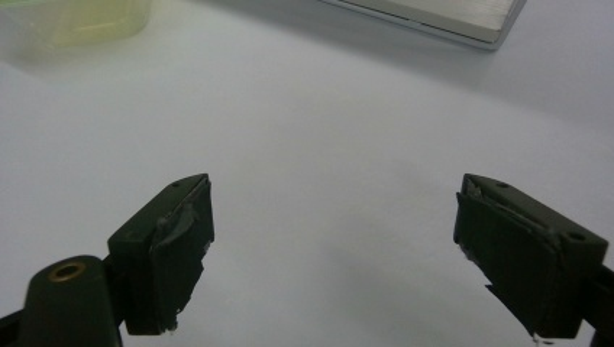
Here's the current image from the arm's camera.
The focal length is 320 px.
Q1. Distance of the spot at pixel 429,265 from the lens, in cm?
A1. ~15.1 cm.

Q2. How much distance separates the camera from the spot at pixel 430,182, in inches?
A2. ~6.8 in.

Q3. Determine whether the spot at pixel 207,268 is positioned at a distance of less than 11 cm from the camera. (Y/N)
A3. N.

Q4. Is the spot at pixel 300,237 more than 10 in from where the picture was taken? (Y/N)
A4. N.

